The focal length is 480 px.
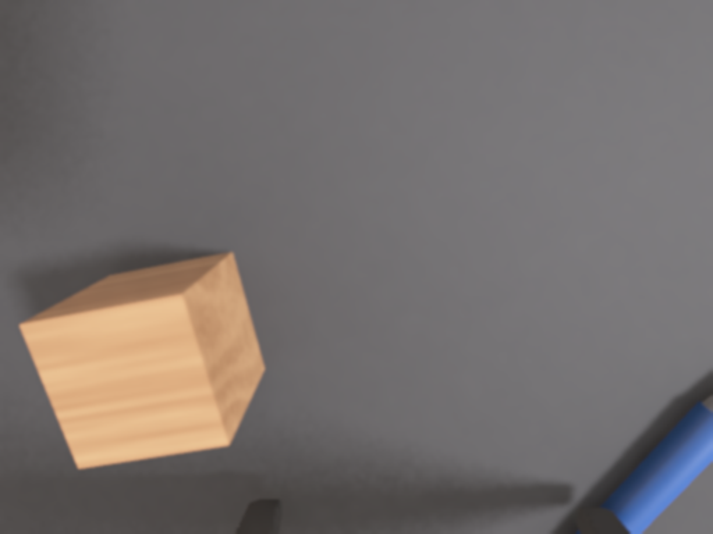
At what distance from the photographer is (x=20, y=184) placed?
93mm

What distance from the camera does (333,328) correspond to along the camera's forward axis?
9.8 centimetres

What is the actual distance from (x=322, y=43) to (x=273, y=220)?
0.033 metres

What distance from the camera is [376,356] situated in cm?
10.0

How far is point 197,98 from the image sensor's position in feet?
0.286

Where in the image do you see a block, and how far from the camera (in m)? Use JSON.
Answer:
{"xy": [149, 360], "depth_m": 0.073}

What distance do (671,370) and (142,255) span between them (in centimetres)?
10.9

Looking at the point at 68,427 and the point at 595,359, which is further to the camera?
the point at 595,359

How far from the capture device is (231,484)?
0.359 feet

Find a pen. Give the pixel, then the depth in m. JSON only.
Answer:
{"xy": [666, 470], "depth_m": 0.096}

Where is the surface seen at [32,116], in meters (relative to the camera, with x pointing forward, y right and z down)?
(0.089, -0.060, -0.028)

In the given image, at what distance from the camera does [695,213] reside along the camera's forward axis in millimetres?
89

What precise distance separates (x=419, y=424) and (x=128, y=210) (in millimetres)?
74

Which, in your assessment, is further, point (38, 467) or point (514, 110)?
point (38, 467)

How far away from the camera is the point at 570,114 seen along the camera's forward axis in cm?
8.6

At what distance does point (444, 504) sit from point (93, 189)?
0.326ft

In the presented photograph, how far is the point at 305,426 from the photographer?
0.343 ft

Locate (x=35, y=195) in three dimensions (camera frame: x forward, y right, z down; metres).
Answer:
(0.093, -0.062, -0.014)
